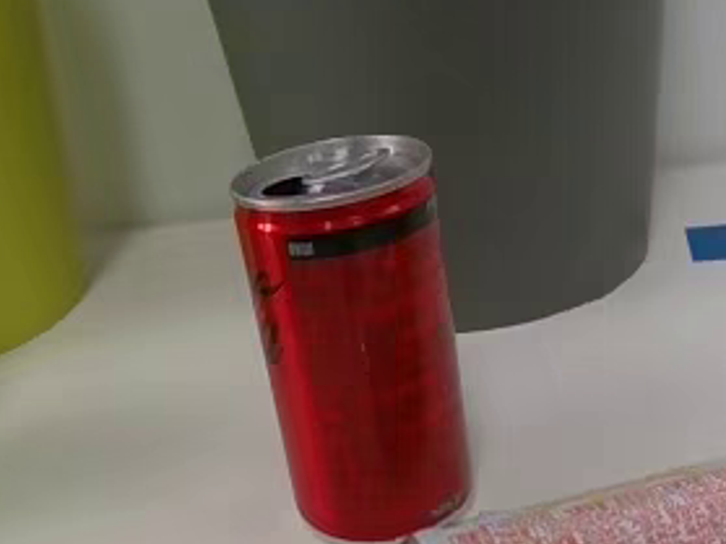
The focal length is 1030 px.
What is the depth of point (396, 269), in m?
0.253
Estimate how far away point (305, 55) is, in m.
0.367
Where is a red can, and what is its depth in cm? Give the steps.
Position in the image: (347, 272)
Opposite edges: (267, 355), (453, 330)
Size in pixels = √((453 - 267)² + (355 - 330)²) = 188 px
Physical size ≈ 5.0 cm
Depth = focal length · physical size / size in pixels = 1030 · 5.0 / 188 = 27.4 cm
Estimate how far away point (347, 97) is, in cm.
36.7
